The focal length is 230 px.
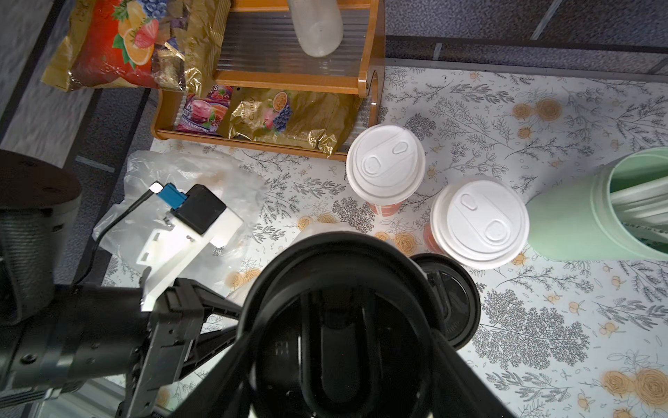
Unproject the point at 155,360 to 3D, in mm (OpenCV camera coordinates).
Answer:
(-124, 94, 158)

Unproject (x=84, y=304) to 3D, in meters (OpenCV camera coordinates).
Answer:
(-0.165, 0.057, 0.152)

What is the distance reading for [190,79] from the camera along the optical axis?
1.075 ft

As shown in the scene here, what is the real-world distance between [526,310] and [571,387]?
0.344ft

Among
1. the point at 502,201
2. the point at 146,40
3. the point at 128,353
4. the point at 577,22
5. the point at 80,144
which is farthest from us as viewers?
the point at 80,144

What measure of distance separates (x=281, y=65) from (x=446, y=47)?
33.5 cm

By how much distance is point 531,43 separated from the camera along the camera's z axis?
412mm

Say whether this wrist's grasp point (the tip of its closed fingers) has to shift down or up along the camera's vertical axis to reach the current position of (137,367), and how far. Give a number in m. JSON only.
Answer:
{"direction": "down", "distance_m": 0.054}

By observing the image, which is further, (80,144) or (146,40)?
(80,144)

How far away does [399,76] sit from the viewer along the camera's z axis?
47.2cm

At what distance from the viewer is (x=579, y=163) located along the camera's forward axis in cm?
38.4

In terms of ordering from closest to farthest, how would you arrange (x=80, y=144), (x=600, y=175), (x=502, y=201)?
(x=502, y=201) < (x=600, y=175) < (x=80, y=144)

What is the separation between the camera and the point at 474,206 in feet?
0.761

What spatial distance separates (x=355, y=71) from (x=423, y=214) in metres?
0.244

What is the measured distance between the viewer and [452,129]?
433mm

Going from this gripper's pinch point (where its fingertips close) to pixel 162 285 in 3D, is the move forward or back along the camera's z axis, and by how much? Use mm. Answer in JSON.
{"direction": "forward", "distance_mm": 82}

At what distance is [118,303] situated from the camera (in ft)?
0.537

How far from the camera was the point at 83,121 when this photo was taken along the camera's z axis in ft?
1.578

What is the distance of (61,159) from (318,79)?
539mm

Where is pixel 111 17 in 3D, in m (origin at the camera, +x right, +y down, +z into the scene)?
(-0.318, -0.254, 0.329)

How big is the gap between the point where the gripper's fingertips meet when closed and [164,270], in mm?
160

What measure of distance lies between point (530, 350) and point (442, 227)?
27.7cm

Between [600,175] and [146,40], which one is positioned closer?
[600,175]

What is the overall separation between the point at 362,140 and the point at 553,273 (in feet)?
1.186

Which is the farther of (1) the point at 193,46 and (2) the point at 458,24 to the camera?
(2) the point at 458,24

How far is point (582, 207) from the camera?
265mm

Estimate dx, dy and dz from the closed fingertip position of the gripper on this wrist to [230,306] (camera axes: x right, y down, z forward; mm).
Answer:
(-103, 34, 129)
